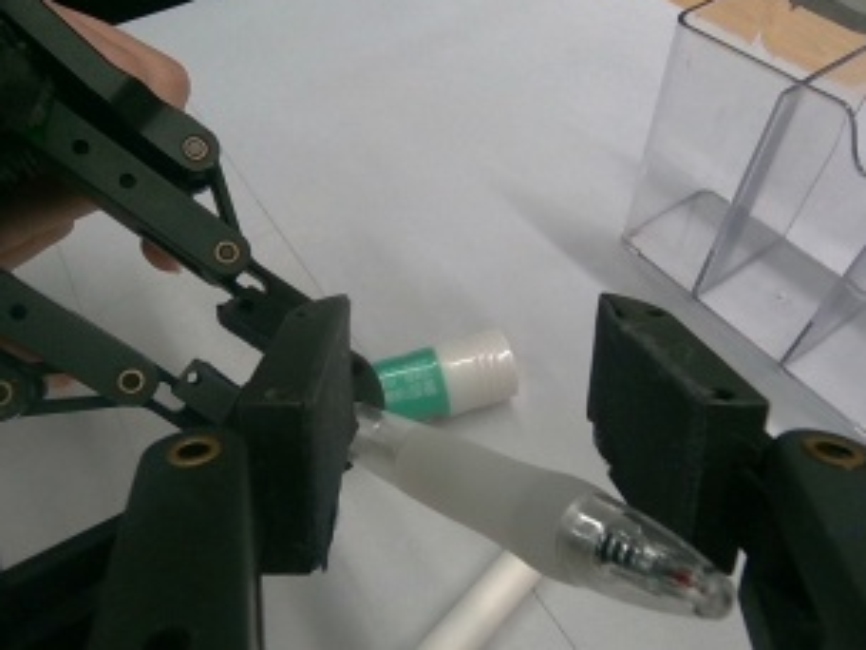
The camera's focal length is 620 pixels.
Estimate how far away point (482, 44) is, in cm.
38.0
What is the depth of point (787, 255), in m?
0.201
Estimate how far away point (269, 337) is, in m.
0.133
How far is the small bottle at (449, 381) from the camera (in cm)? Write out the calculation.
Actual size ≈ 2.4 cm
Edges: (440, 346), (458, 415)
Apparent size = √((458 - 440)² + (415 - 346)²) = 71 px
Distance from the camera = focal length · actual size / apparent size = 620 · 2.4 / 71 = 21.0 cm
